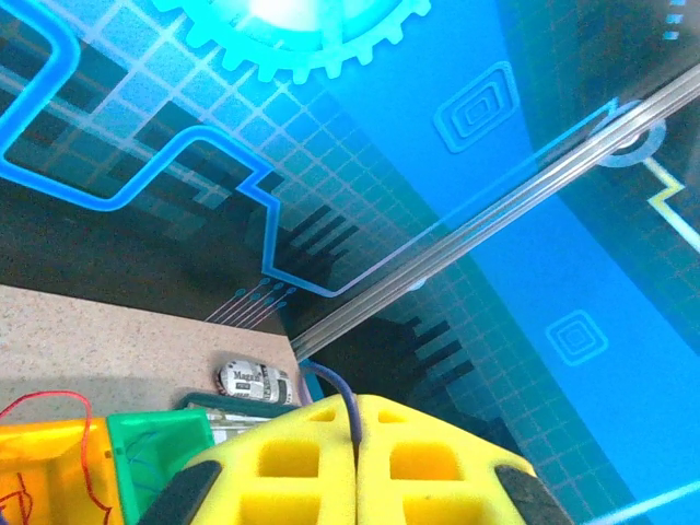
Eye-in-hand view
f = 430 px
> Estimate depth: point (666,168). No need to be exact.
0.70 m
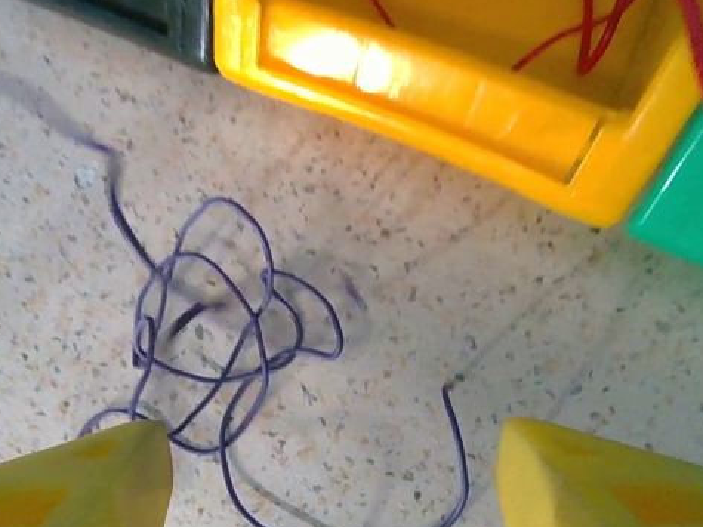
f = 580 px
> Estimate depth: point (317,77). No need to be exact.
0.16 m
